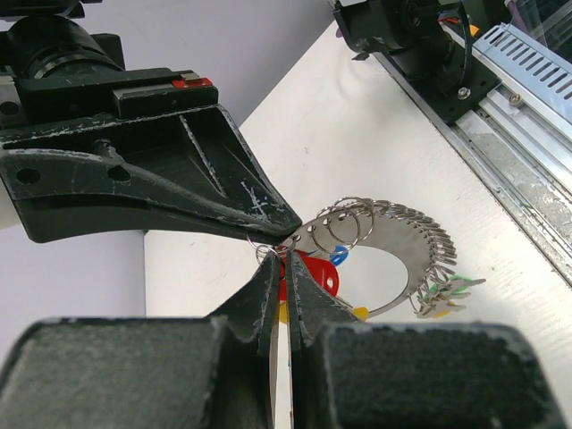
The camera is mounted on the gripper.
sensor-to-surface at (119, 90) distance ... 16.1 centimetres
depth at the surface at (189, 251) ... 74.3 centimetres
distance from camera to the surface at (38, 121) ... 15.0 centimetres
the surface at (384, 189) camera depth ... 44.7 centimetres
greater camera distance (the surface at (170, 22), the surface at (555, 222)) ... the surface at (170, 22)
